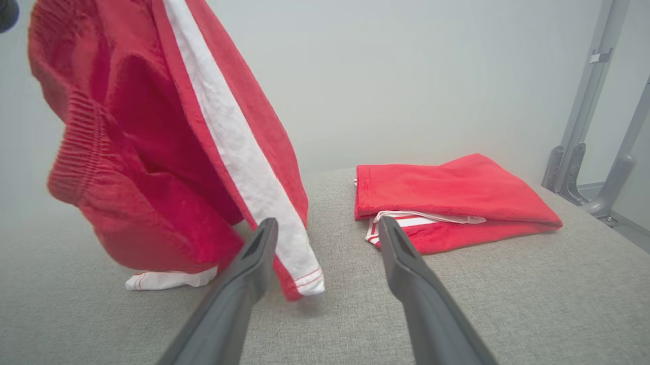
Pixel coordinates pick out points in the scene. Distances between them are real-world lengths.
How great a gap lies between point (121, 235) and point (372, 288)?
0.622ft

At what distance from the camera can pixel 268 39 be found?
61.8 centimetres

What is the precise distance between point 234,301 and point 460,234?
0.25 metres

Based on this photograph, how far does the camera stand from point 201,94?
6.21 inches

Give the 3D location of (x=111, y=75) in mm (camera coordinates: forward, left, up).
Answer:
(143, 127, 75)

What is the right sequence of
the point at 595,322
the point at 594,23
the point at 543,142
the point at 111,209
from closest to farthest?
the point at 111,209
the point at 595,322
the point at 594,23
the point at 543,142

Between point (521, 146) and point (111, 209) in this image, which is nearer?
point (111, 209)

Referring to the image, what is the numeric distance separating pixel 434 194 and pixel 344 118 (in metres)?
0.48

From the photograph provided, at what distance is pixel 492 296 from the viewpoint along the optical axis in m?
0.20

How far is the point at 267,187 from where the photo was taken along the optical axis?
0.565 feet

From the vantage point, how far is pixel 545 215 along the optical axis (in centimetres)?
25.3

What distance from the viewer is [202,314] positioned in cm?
6.4

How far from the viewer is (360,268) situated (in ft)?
0.80

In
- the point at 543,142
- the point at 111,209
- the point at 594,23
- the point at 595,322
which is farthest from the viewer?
the point at 543,142

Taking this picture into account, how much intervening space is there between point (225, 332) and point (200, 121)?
0.14 meters

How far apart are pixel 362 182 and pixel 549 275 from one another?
0.22m

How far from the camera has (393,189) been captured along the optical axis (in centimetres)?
32.9

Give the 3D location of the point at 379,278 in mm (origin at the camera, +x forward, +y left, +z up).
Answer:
(233, -51, -71)

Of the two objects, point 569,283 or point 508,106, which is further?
point 508,106

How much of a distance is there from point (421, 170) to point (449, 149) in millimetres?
498

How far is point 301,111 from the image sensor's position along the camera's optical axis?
2.322 feet

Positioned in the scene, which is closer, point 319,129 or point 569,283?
point 569,283

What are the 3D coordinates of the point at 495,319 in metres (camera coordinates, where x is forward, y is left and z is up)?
(0.189, -0.131, -0.090)
